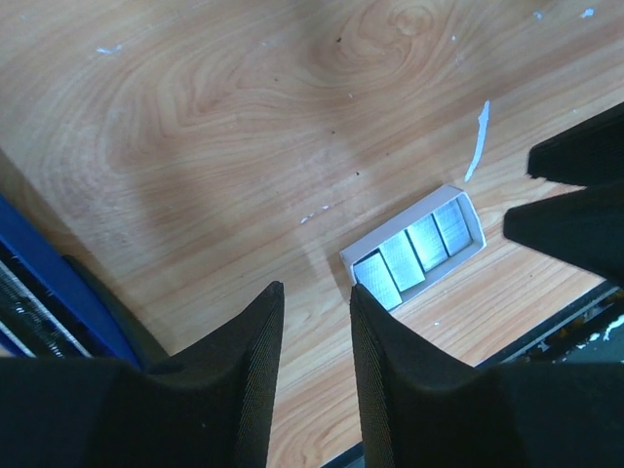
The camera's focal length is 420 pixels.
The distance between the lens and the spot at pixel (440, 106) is 16.9 centimetres.
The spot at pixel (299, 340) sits 18.0 centimetres from the camera.
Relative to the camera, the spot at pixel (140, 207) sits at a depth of 14.6 centimetres.
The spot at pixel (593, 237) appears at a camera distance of 10.3 centimetres.
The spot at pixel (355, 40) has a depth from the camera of 15.2 centimetres.
